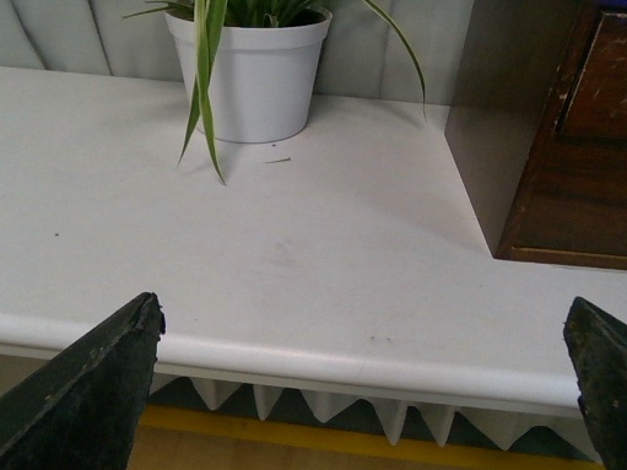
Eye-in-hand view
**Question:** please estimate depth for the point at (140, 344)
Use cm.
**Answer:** approximately 9.0 centimeters

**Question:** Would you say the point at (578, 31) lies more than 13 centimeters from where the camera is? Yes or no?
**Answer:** yes

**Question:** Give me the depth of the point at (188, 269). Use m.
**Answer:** approximately 0.386 meters

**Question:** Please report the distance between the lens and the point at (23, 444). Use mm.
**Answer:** approximately 62 millimeters

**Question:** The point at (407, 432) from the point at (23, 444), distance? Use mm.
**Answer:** approximately 1181 millimeters

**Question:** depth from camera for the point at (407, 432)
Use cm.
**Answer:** approximately 113.3 centimeters

